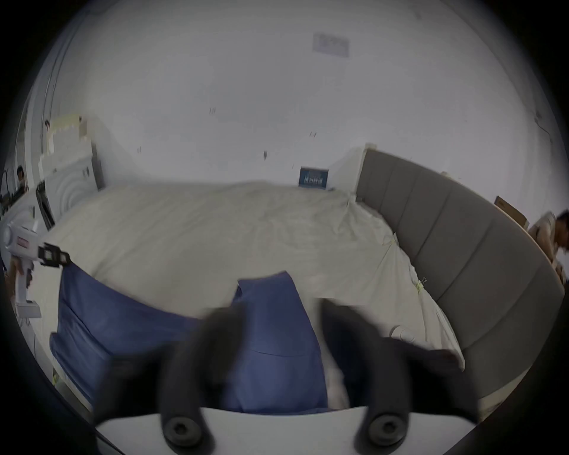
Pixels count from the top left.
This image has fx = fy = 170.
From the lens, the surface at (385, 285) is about 36.1 centimeters away.
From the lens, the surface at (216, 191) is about 81.8 centimeters away.
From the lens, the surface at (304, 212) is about 67.1 centimeters away.
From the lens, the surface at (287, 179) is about 102.5 centimeters away.
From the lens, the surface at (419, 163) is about 92.5 centimeters away.
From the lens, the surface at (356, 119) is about 81.8 centimeters away.
